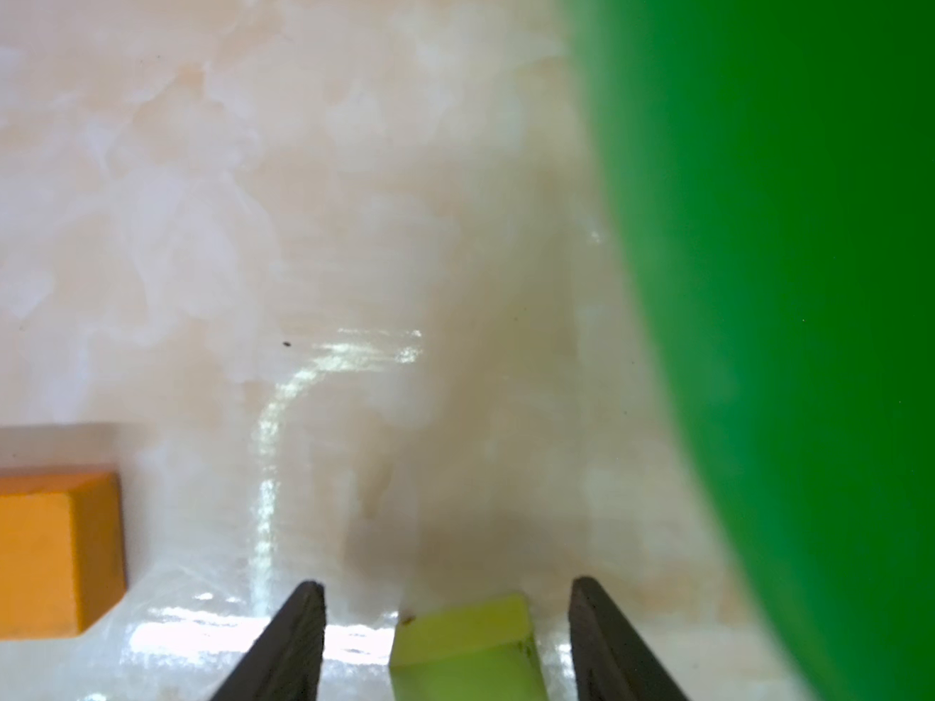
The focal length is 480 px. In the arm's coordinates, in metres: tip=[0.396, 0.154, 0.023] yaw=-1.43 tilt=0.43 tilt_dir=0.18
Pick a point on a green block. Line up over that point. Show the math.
Green block: pixel (469, 685)
Spot straight below the gripper: (442, 568)
Error right in the image: about 0.006 m
Error up in the image: about -0.012 m
Image right, in the arm's axes = (cos(yaw), sin(yaw)) = (cos(-1.43), sin(-1.43)) = (0.140, -0.990)
Image up, in the arm's axes = (-sin(yaw), cos(yaw)) = (0.990, 0.140)
Move = error right * image right + error up * image up = 0.006 * (0.140, -0.990) + (-0.012) * (0.990, 0.140) = (-0.011, -0.008) m
Goal = tip + move = (0.396, 0.154) + (-0.011, -0.008) = (0.385, 0.146) m
Length of the move = sqrt((-0.011)^2 + (-0.008)^2) = 0.014 m
Lined up already (within 0.02 m)? 0.014 < 0.02, so yes
